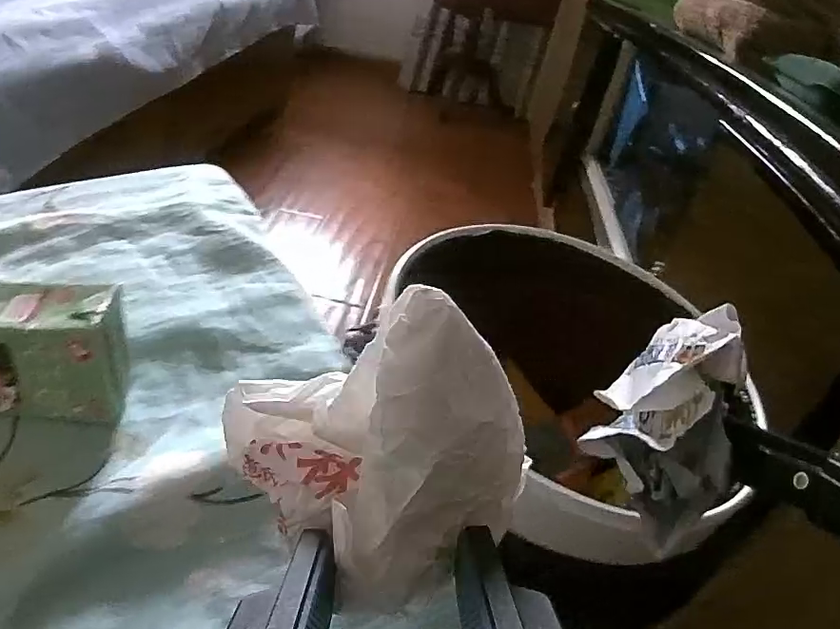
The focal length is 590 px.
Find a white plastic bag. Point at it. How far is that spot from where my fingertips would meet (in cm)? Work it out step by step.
Where the fingertips would meet: at (390, 552), depth ≈ 13.1 cm
White plastic bag: at (404, 451), depth ≈ 11.2 cm
Ahead = object depth - fingertip depth = 11.2 - 13.1 = -1.9 cm
Right of the fingertips ≈ 0.3 cm
Down from the fingertips ≈ -2.5 cm
Total distance = √(ahead² + right² + down²) = √((-1.9)² + 0.3² + (-2.5)²) = 3.2 cm
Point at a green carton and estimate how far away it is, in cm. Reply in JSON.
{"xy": [24, 349], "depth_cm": 19.4}
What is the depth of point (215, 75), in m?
1.165
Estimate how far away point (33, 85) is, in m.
0.592
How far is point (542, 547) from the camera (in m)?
0.211
